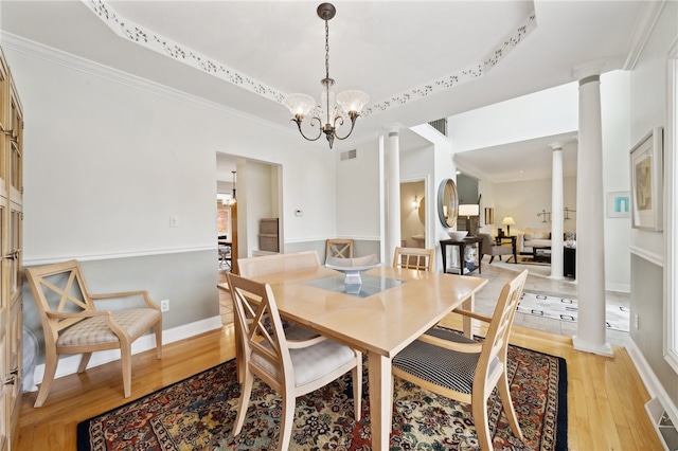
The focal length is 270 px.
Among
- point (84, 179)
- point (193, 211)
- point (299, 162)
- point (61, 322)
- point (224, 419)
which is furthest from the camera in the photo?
point (299, 162)

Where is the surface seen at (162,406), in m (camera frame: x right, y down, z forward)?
(-1.11, 1.14, 1.71)

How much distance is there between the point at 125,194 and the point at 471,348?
2887 millimetres

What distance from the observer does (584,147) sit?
2355 millimetres

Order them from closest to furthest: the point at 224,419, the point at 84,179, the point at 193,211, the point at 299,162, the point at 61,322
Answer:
the point at 224,419 < the point at 61,322 < the point at 84,179 < the point at 193,211 < the point at 299,162

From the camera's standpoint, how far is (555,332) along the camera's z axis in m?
2.72

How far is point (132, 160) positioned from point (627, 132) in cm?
659

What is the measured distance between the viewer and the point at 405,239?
7.12 metres

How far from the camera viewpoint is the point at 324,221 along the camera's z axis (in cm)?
442

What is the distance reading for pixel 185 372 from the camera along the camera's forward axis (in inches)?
83.0

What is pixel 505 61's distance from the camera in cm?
220

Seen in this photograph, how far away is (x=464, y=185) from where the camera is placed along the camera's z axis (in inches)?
321

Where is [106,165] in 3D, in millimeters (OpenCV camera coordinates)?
(-1991, -513, 2320)

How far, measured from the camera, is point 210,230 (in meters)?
2.96

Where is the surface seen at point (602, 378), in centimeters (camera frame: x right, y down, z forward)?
(188, 110, 194)

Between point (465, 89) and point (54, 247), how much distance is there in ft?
12.4

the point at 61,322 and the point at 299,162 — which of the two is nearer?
the point at 61,322

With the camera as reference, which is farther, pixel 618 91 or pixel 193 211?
pixel 618 91

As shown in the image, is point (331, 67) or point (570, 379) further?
point (331, 67)

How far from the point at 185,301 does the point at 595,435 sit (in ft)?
10.6

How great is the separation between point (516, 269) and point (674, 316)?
5.34 meters

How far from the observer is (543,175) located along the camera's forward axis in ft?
28.0

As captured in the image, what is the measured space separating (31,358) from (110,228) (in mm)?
1019
